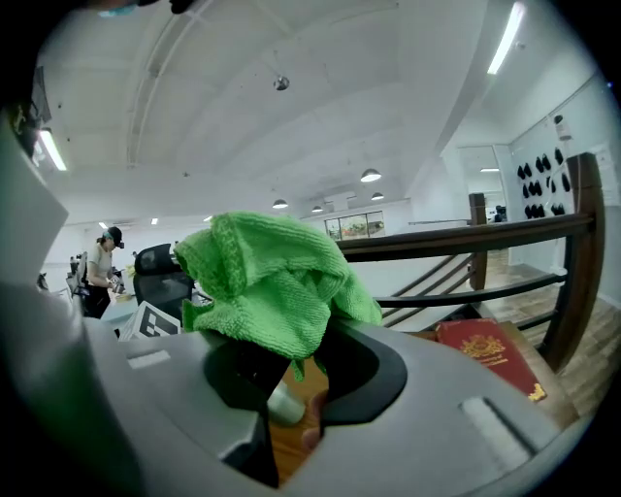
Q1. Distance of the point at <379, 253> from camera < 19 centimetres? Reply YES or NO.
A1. NO

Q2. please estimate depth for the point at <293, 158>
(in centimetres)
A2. Its depth is about 369.8 centimetres.

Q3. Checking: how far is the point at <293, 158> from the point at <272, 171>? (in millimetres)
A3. ~853 millimetres

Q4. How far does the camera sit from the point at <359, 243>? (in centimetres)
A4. It's about 47.3 centimetres away.

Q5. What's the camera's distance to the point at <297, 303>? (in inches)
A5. Around 3.0 inches.

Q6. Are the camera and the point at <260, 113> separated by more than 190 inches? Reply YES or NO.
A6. NO

